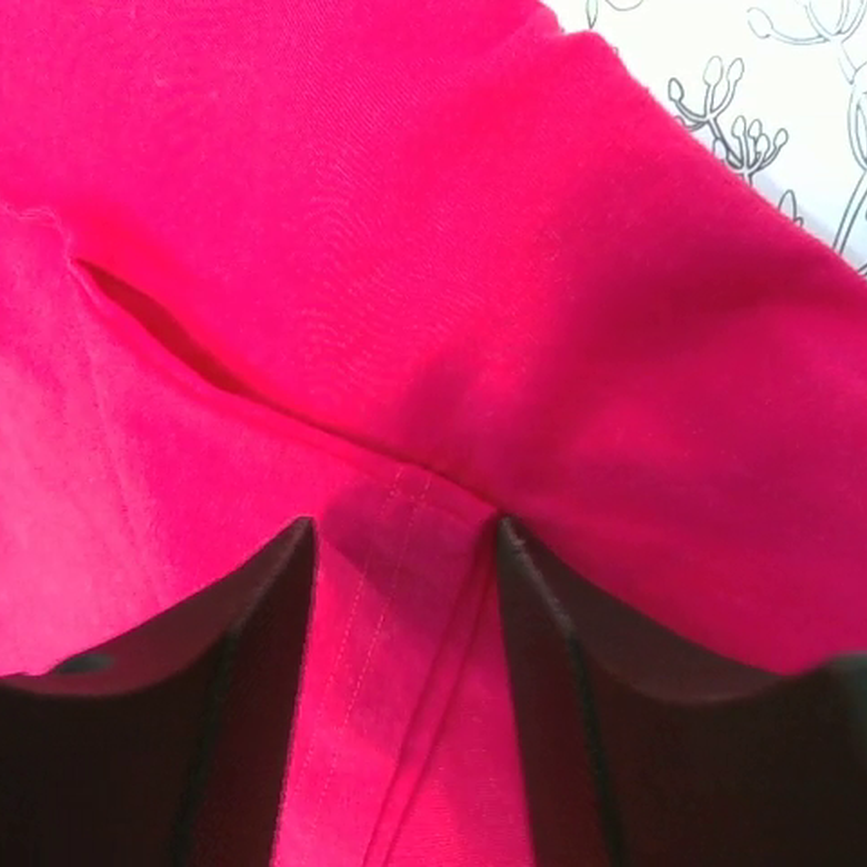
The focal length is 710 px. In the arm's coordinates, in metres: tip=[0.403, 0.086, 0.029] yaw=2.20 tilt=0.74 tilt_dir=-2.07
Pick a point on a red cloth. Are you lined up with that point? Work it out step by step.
Red cloth: at (468, 289)
Where the gripper would land if lowered vertically: (405, 531)
Offset right in the image ≈ 0.014 m
Offset up in the image ≈ 0.050 m
Image right, in the arm's axes = (cos(yaw), sin(yaw)) = (cos(2.20), sin(2.20)) = (-0.589, 0.808)
Image up, in the arm's axes = (-sin(yaw), cos(yaw)) = (-0.808, -0.589)
Move = offset right × image right + offset up × image up = 0.014 × (-0.589, 0.808) + 0.050 × (-0.808, -0.589) = (-0.049, -0.018) m
Goal = tip + move = (0.403, 0.086) + (-0.049, -0.018) = (0.354, 0.068) m
Length of the move = √((-0.049)² + (-0.018)²) = 0.052 m
Lined up (within 0.02 m)? 0.052 ≥ 0.02, so no
